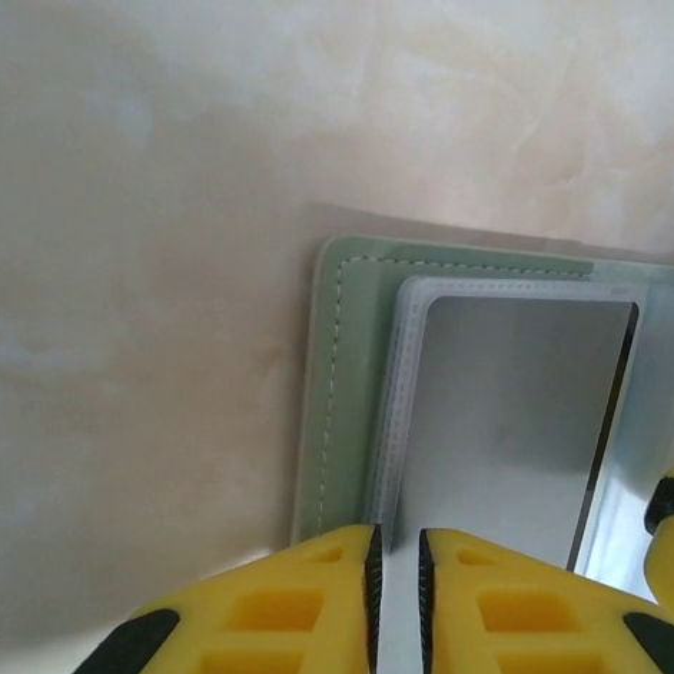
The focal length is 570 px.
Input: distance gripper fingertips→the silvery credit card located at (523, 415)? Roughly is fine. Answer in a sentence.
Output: The distance separating the silvery credit card located at (523, 415) from the fingertips is 0.04 metres.
